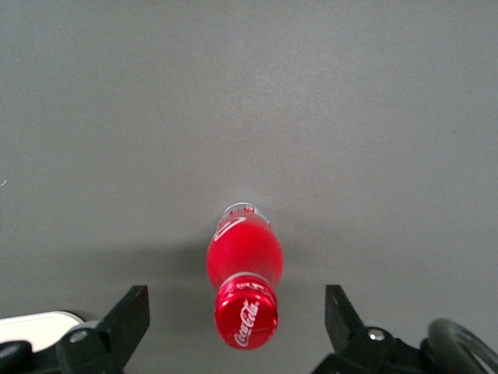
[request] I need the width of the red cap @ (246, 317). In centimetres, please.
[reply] About 2.4 centimetres across.
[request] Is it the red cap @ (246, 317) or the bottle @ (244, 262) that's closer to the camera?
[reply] the red cap
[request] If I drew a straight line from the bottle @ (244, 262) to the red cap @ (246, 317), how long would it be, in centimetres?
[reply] Around 3.8 centimetres.
